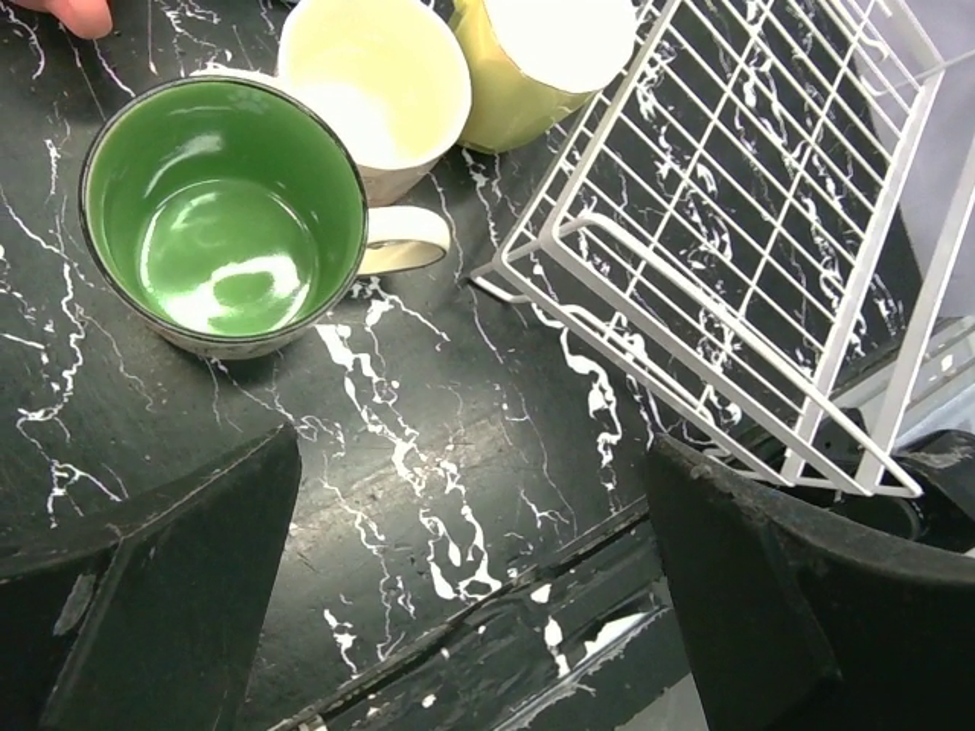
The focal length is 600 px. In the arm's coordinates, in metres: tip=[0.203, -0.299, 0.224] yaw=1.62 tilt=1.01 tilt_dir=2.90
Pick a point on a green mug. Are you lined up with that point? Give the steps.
Green mug: pixel (229, 221)
Where the gripper would land if lowered straight down: (323, 427)
Offset right in the image ≈ -0.054 m
Offset up in the image ≈ 0.108 m
Image right, in the arm's axes = (cos(yaw), sin(yaw)) = (cos(1.62), sin(1.62)) = (-0.049, 0.999)
Image up, in the arm's axes = (-sin(yaw), cos(yaw)) = (-0.999, -0.049)
Move = offset right × image right + offset up × image up = -0.054 × (-0.049, 0.999) + 0.108 × (-0.999, -0.049) = (-0.105, -0.059) m
Target = tip + move = (0.203, -0.299) + (-0.105, -0.059) = (0.098, -0.358) m
Length of the move = √((-0.105)² + (-0.059)²) = 0.120 m
Lined up (within 0.02 m)? 0.120 ≥ 0.02, so no
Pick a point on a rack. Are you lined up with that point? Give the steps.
Rack: pixel (716, 198)
Where the gripper would land if lowered straight down: (323, 427)
Offset right in the image ≈ 0.292 m
Offset up in the image ≈ 0.174 m
Image right, in the arm's axes = (cos(yaw), sin(yaw)) = (cos(1.62), sin(1.62)) = (-0.049, 0.999)
Image up, in the arm's axes = (-sin(yaw), cos(yaw)) = (-0.999, -0.049)
Move = offset right × image right + offset up × image up = 0.292 × (-0.049, 0.999) + 0.174 × (-0.999, -0.049) = (-0.188, 0.283) m
Target = tip + move = (0.203, -0.299) + (-0.188, 0.283) = (0.015, -0.016) m
Length of the move = √((-0.188)² + 0.283²) = 0.340 m
Lined up (within 0.02 m)? 0.340 ≥ 0.02, so no
